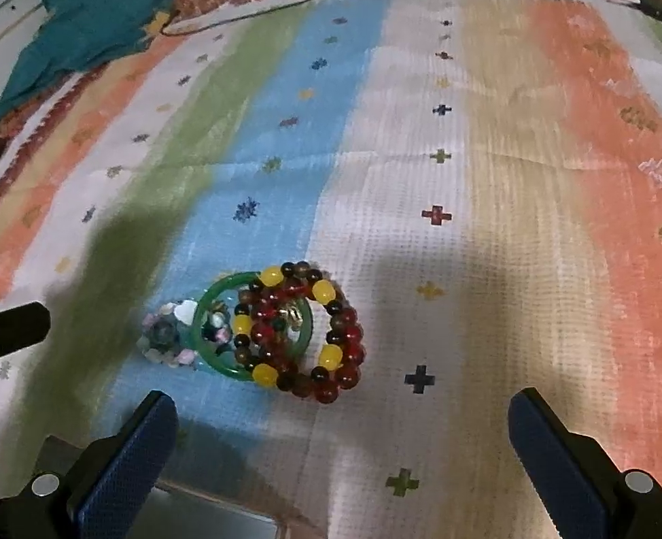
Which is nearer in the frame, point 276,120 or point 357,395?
point 357,395

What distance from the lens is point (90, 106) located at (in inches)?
21.24

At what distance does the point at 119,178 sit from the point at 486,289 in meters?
0.366

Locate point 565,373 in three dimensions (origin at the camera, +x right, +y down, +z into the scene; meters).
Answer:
(0.127, 0.056, 0.196)

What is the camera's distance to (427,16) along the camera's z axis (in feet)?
1.517

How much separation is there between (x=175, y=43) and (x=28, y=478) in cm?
64.8

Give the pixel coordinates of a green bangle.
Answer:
(208, 339)

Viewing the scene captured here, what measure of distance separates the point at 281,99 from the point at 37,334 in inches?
13.20

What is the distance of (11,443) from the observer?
23.5 cm

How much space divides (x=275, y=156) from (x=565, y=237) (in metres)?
0.240

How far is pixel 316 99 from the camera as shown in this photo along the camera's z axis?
1.276 feet

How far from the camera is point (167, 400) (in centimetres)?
10.4

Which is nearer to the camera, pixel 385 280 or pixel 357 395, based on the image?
pixel 357 395

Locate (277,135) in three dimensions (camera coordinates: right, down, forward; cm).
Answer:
(-4.9, -12.2, 36.7)

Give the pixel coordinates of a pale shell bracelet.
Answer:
(164, 339)

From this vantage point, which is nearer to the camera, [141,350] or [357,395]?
[357,395]

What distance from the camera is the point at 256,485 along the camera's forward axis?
202mm

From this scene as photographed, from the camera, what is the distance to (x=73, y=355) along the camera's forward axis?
0.894 ft

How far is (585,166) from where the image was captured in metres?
0.268
